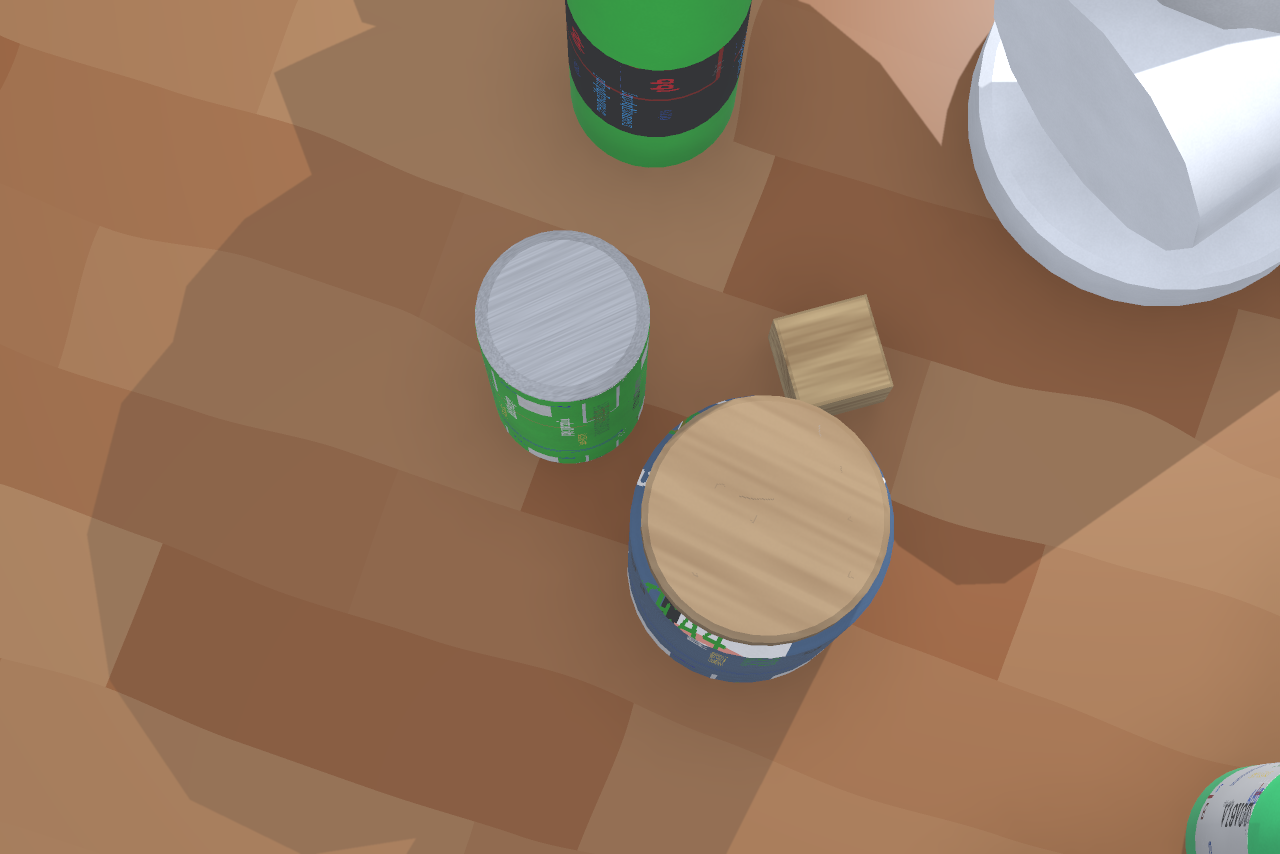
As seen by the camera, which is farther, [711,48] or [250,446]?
[250,446]

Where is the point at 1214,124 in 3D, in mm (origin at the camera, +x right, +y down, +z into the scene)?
(168, -89, 728)

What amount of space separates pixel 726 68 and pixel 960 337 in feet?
0.464

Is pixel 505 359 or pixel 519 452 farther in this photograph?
pixel 519 452

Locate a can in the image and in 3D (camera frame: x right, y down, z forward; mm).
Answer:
(565,344), at (-22, -25, 746)

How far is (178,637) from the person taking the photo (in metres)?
0.864

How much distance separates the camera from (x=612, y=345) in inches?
29.36

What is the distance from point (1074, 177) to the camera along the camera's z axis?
0.858 meters

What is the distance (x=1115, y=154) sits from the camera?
776 mm

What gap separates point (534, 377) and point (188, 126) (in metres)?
0.220

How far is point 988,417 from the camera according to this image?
87.9 cm

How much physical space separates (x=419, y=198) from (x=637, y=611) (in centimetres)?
17.0

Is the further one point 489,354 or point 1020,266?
point 1020,266

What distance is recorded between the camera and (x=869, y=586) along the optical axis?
0.725m

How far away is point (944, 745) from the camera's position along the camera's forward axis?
0.861 meters

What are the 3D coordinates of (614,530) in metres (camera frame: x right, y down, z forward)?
(-0.009, 0.036, 0.872)

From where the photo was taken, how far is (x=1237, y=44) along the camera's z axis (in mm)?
724

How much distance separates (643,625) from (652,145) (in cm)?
16.7
